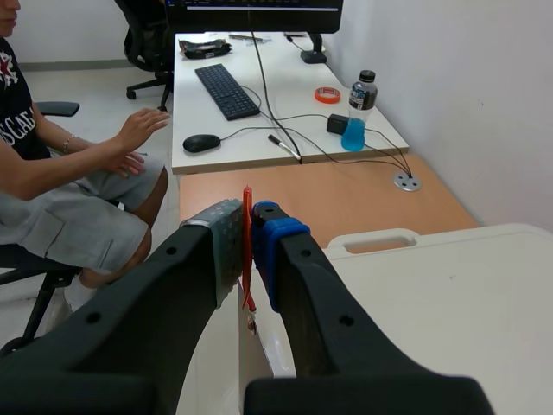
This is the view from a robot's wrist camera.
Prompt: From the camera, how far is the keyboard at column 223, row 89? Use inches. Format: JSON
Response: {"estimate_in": 46.9}

